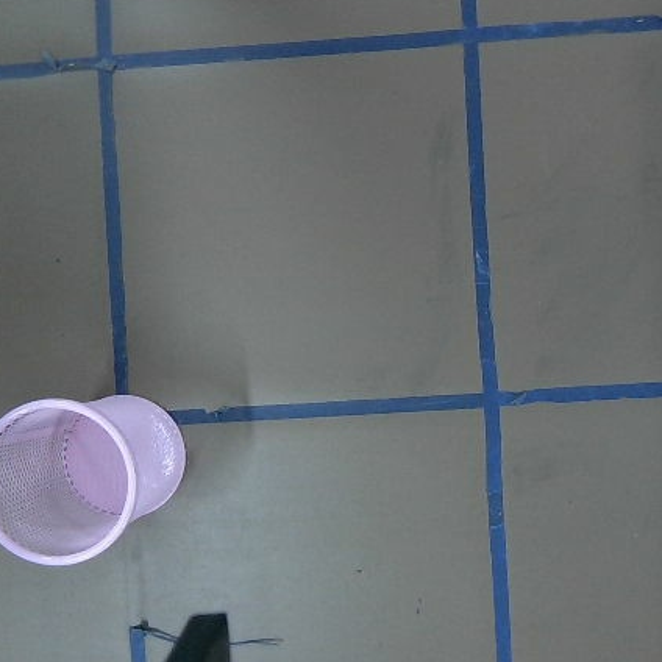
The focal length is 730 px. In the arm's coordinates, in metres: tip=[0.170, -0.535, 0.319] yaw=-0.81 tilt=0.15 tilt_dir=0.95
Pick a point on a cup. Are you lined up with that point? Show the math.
Cup: pixel (61, 483)
Where the gripper would land: (427, 469)
Error right in the picture ≈ -0.238 m
Error up in the picture ≈ -0.002 m
Picture right, in the arm's axes = (cos(yaw), sin(yaw)) = (cos(-0.81), sin(-0.81)) = (0.689, -0.724)
Picture up, in the arm's axes = (-sin(yaw), cos(yaw)) = (0.724, 0.689)
Move = error right × picture right + error up × picture up = -0.238 × (0.689, -0.724) + (-0.002) × (0.724, 0.689) = (-0.165, 0.171) m
Goal = tip + move = (0.170, -0.535) + (-0.165, 0.171) = (0.005, -0.364) m
Length of the move = √((-0.165)² + 0.171²) = 0.238 m
Lined up (within 0.02 m)? 0.238 ≥ 0.02, so no
